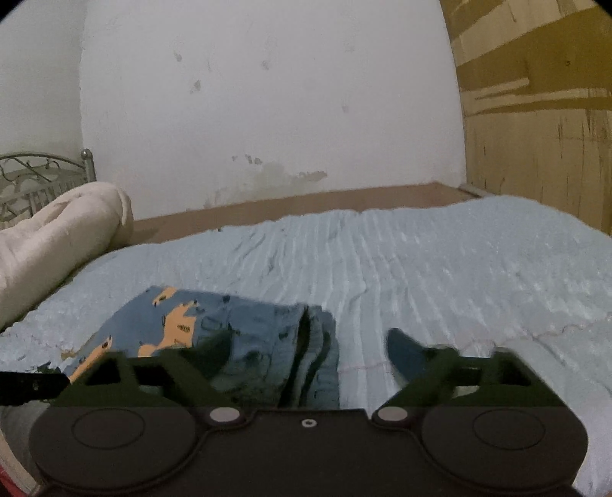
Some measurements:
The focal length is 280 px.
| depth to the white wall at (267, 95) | 1.27 m. |
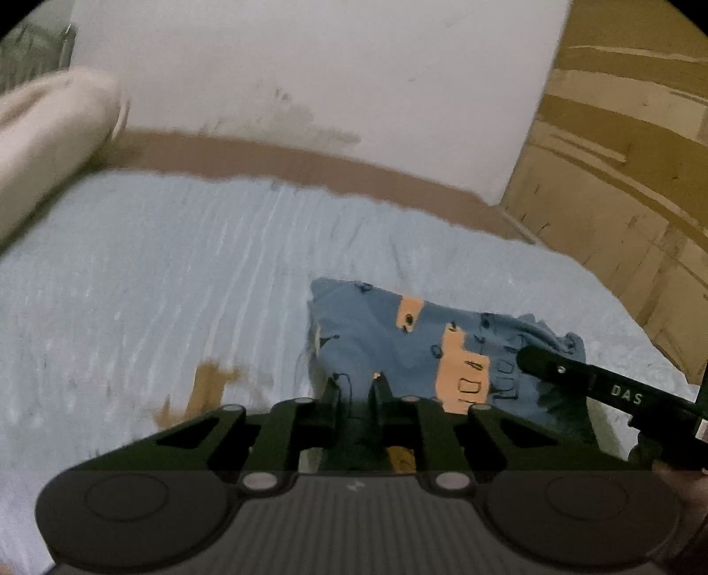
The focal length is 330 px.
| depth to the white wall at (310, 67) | 1.06 m. |
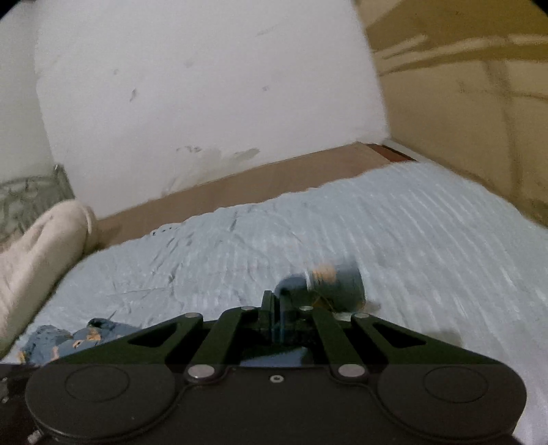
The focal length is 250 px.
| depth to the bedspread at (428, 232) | 0.33 m. |
